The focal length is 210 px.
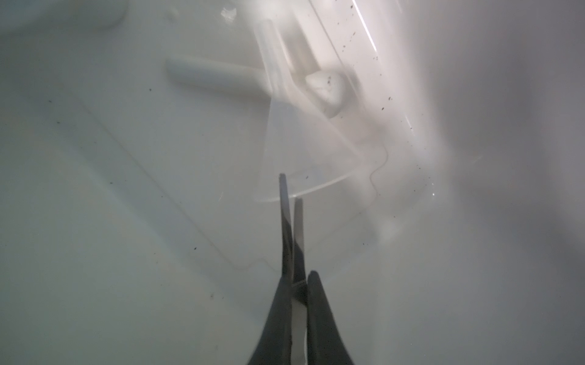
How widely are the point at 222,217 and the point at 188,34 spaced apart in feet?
0.35

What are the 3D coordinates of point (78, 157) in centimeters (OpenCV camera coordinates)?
(-12.7, -0.5, 12.0)

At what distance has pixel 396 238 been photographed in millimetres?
163

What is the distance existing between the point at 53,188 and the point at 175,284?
0.09m

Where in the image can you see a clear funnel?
(304, 151)

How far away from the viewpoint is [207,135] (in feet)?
0.42

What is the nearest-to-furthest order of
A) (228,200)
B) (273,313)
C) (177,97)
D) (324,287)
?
(273,313) → (177,97) → (228,200) → (324,287)

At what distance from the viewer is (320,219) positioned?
15.4 centimetres

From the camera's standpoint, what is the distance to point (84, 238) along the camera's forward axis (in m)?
0.13

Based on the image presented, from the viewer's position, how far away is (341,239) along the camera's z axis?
0.16 meters

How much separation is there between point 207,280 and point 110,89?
0.13m

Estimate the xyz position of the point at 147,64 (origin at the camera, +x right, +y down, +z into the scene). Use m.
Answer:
(-0.081, -0.053, 0.113)

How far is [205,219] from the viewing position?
14.2 centimetres

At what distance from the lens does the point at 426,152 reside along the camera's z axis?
151 mm

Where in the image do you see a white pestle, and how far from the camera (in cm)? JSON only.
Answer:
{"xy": [215, 74], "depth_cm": 11.8}

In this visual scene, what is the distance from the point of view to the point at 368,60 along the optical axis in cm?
12.9

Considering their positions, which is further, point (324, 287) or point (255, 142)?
point (324, 287)

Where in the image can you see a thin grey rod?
[286, 205]

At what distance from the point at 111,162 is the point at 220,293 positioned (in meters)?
0.11

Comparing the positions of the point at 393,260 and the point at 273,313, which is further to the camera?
the point at 393,260
